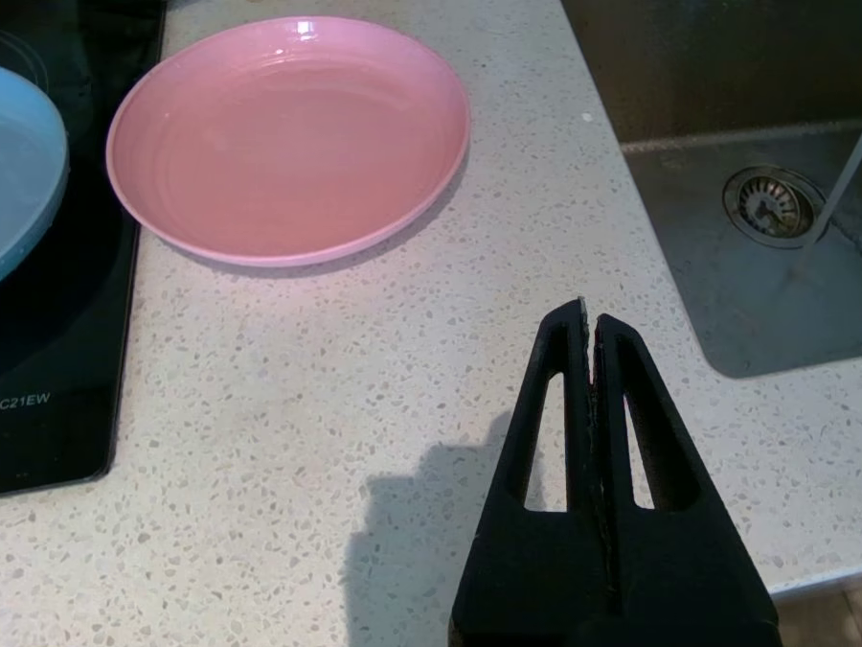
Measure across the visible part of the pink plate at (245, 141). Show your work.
Real size ≈ 19.2 cm
Opposite edges: (107, 141), (469, 141)
Size in the image = 469 − 107 = 362 px
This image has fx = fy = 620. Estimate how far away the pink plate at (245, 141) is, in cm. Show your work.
Distance from the camera = focal length × real size ÷ size in the image = 620 × 19.2 ÷ 362 = 32.9 cm
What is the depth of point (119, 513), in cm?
25.5
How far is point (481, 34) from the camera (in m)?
0.415
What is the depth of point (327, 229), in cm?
32.2
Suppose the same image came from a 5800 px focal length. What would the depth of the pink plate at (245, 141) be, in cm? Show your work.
Distance from the camera = focal length × real size ÷ size in the image = 5800 × 19.2 ÷ 362 = 307.6 cm
